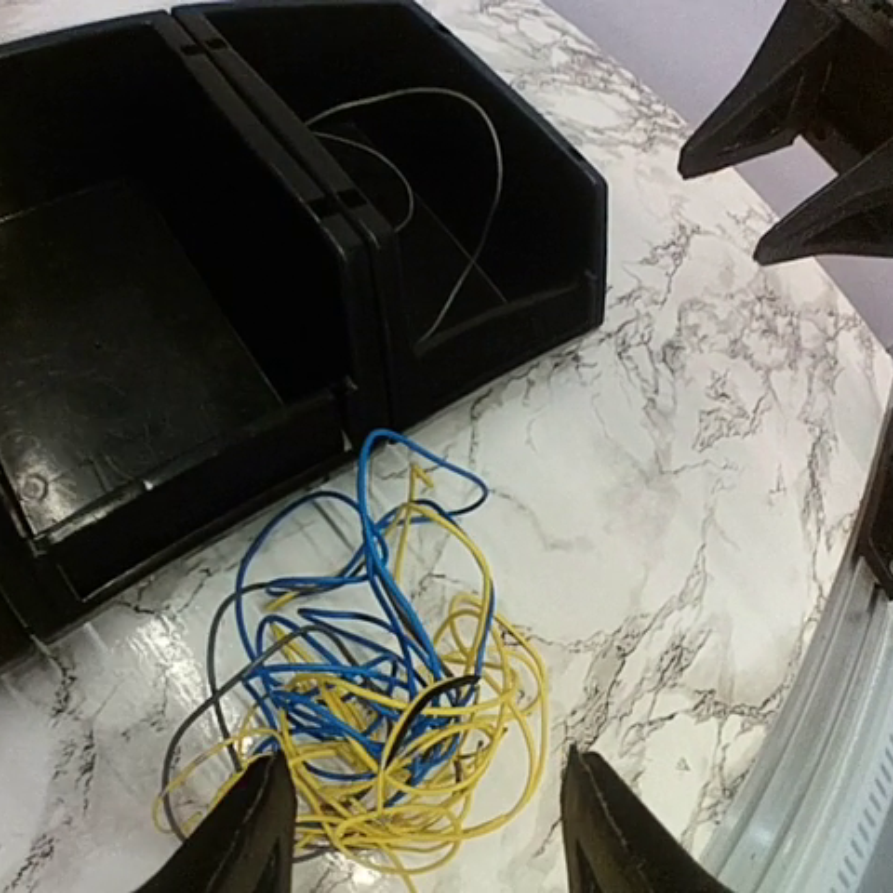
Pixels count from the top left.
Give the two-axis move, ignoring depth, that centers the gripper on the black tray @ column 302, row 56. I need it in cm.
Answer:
left by 5.5 cm, then up by 15.1 cm
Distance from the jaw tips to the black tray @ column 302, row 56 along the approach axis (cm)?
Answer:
~22.6 cm
